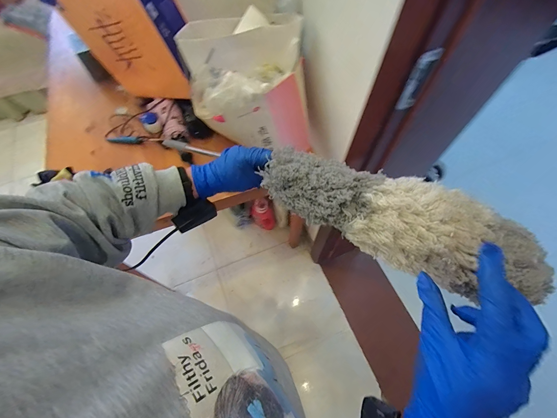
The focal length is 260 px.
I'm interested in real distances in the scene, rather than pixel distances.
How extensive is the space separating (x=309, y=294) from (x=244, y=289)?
0.32m

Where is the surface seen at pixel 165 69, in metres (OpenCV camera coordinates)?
(-0.304, -0.376, 0.700)

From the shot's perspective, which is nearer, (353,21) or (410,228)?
(410,228)

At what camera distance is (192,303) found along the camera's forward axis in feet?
0.92

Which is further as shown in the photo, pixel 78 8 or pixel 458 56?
pixel 78 8

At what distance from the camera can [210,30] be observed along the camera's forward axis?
0.58 metres

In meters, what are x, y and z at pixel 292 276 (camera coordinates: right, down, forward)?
(0.072, 0.338, 1.307)

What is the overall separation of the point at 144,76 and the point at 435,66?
748 millimetres

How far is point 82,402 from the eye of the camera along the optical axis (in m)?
0.15

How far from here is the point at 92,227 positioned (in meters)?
0.30

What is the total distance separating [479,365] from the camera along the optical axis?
7.78 inches

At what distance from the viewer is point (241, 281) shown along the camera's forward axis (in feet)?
4.25

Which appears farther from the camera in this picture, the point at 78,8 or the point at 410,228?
the point at 78,8

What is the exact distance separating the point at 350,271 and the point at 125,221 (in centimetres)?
109.5

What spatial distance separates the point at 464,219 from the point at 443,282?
71 millimetres

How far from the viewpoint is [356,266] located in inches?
49.11

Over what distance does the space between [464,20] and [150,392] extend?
54.3 centimetres

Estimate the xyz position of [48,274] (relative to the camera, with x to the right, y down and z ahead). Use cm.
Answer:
(-17.7, 5.0, 19.9)

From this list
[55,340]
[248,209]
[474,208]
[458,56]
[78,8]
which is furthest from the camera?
[248,209]

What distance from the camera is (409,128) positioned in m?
0.54

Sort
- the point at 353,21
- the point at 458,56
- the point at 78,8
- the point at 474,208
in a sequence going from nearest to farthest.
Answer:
the point at 474,208, the point at 458,56, the point at 78,8, the point at 353,21

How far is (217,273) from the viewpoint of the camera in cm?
129.7

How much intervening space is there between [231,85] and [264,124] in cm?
11.6
